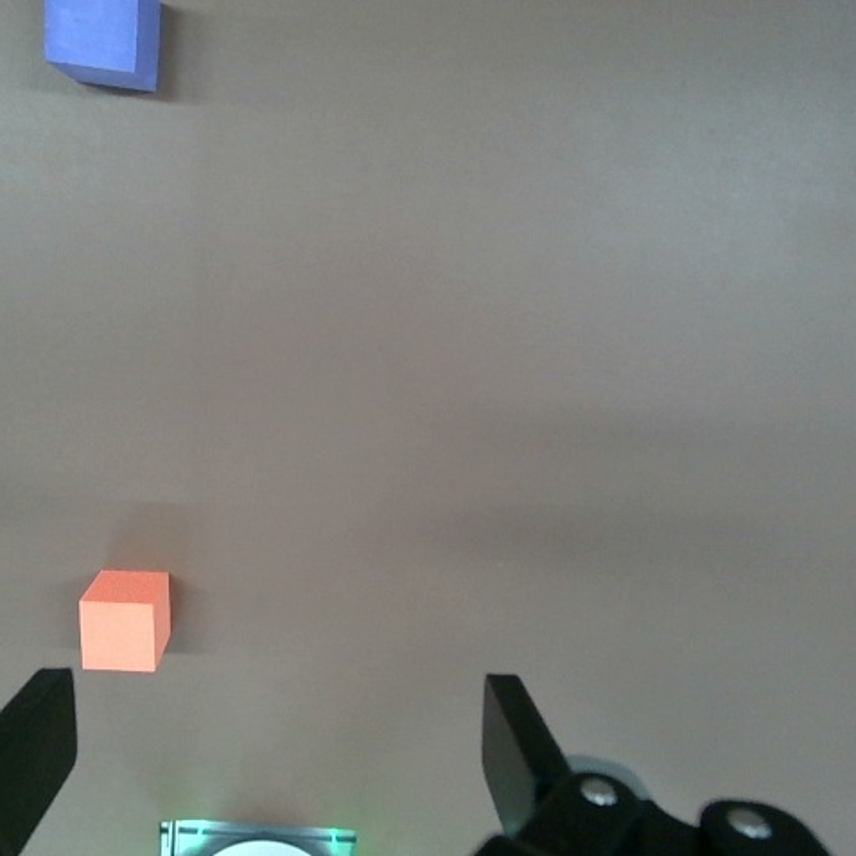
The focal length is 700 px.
Compared with the jaws, the purple block at x=103, y=40 is off to the left.
Relative to the camera, the purple block at x=103, y=40 sits at a depth of 17.6in.
The approach depth from the fingertips to the orange block at x=124, y=621 is about 15.1in.
Relative to where the jaws point in the wrist view, the purple block at x=103, y=40 is 11.0in up.
For the fingers to line up with the orange block at x=124, y=621, the hand should shift 6.0in to the left.
